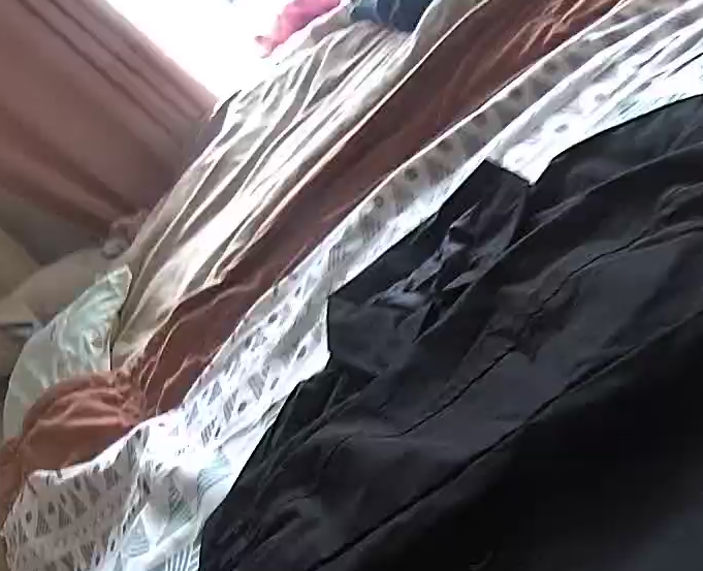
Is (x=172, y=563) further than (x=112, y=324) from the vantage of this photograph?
No

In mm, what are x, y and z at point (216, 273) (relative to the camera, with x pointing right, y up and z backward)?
(-206, 24, -992)

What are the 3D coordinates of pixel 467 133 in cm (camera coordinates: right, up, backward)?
(11.6, 16.4, -68.6)

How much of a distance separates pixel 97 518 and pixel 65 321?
0.417 meters

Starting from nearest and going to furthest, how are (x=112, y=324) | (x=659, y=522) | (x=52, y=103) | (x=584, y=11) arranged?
(x=659, y=522) < (x=584, y=11) < (x=112, y=324) < (x=52, y=103)

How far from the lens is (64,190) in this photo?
5.283ft

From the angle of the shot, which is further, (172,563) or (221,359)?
(221,359)

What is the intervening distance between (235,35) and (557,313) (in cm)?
172.6

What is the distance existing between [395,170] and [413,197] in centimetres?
11.7

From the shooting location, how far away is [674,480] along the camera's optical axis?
0.228m

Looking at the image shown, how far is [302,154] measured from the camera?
103.7 centimetres

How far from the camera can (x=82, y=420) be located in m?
0.916

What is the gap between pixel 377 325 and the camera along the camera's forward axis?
519 millimetres

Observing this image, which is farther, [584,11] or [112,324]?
[112,324]

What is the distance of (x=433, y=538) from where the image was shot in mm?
306

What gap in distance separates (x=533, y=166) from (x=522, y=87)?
158mm

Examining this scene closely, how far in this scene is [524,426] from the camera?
0.955 ft

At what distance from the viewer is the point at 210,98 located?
4.914ft

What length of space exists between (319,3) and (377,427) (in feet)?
4.734

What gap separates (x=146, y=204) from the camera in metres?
1.659

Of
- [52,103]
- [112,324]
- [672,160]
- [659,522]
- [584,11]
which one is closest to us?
[659,522]

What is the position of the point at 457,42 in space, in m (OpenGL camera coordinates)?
(0.123, 0.327, -0.831)

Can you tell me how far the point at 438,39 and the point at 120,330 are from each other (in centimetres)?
68.3
